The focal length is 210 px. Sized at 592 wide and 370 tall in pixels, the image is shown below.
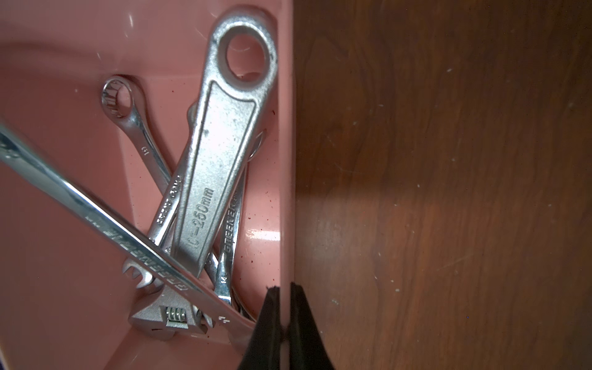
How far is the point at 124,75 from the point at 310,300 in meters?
0.199

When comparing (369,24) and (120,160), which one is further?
(120,160)

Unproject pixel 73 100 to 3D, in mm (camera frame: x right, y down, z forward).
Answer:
(-132, -48, 126)

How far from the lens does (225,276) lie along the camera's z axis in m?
0.149

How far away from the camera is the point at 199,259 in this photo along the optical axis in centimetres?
12.3

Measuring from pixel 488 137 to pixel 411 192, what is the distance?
1.92 inches

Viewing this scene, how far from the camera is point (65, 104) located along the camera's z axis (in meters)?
0.123

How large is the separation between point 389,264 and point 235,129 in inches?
5.15

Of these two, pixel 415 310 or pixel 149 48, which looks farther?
pixel 415 310

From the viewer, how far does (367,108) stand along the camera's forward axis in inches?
4.89

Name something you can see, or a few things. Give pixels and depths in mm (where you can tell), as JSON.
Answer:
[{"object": "wide adjustable wrench", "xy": [218, 166], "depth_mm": 101}, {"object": "pink wall", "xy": [286, 159]}, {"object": "long combination wrench", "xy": [96, 214], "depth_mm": 98}]

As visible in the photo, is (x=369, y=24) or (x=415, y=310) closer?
(x=369, y=24)

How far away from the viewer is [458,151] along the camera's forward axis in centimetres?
12.2

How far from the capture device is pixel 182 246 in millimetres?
121

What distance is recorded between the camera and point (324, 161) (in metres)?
0.135

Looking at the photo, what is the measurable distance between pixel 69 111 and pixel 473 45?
233mm

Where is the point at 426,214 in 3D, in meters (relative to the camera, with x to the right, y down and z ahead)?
(0.088, 0.019, 0.133)

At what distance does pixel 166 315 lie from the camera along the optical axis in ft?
0.513
